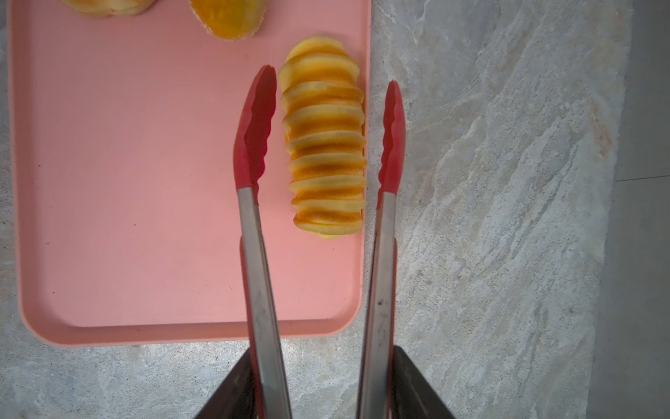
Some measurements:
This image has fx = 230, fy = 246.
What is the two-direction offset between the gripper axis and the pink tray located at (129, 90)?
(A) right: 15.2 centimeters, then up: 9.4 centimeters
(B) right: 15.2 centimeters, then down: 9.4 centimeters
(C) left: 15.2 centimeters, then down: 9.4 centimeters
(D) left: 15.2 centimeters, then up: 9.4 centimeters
(D)
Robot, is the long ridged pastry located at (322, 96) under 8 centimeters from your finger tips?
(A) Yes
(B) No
(B)
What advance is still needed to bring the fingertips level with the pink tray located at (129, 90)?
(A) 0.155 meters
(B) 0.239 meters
(A)
